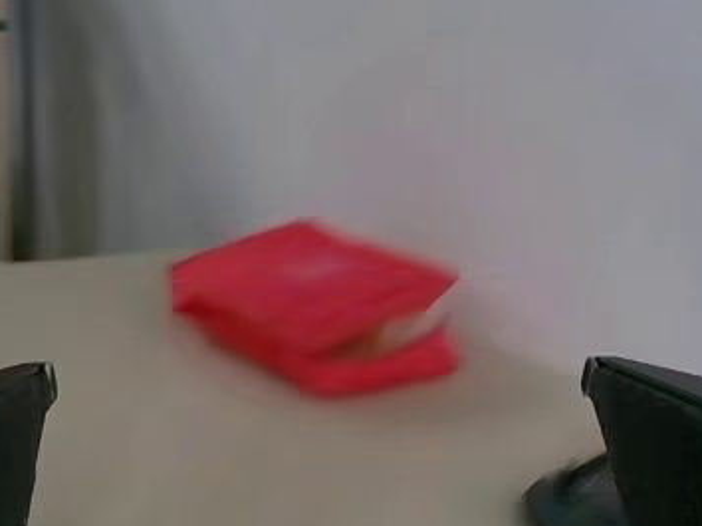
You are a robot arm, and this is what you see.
By how much does the camera's distance to the spot at pixel column 282, row 328 exceed its distance to the spot at pixel column 538, row 495, in centimetres? Digits only.
18.0
What's the camera depth reading for the spot at pixel column 691, row 427, in centimetres? Digits only.
7.9
The spot at pixel column 685, row 453 — depth, in centimetres? Digits only.
8.0
